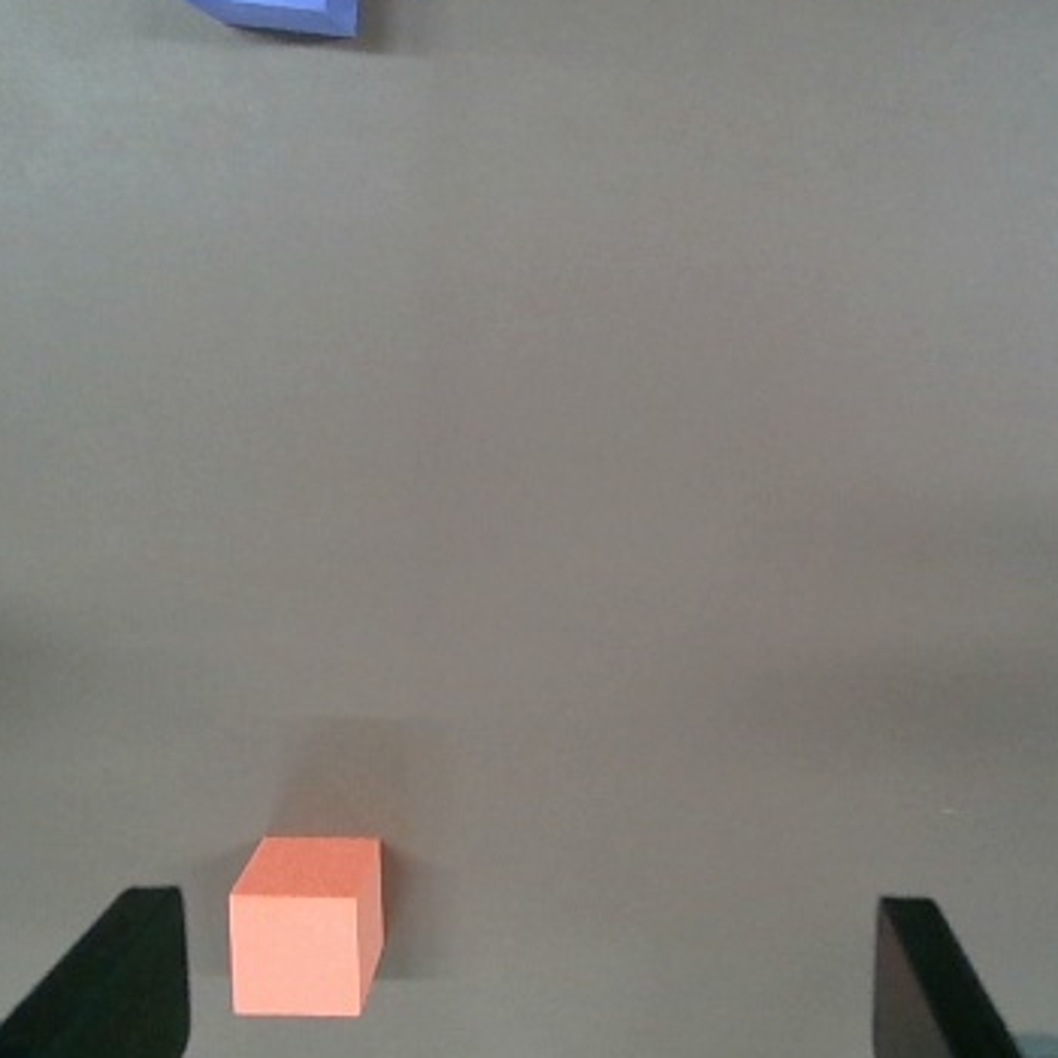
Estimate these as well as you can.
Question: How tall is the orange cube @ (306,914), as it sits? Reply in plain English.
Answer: I'd say 0.06 m.

